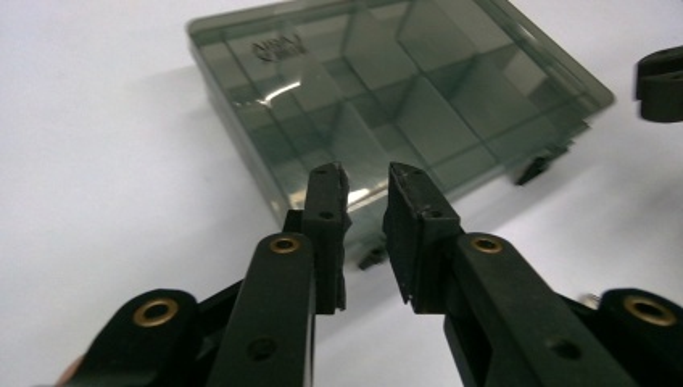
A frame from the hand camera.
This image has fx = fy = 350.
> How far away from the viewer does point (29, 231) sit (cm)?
15.4cm
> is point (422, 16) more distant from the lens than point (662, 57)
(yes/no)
yes
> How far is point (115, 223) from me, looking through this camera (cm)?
16.3cm
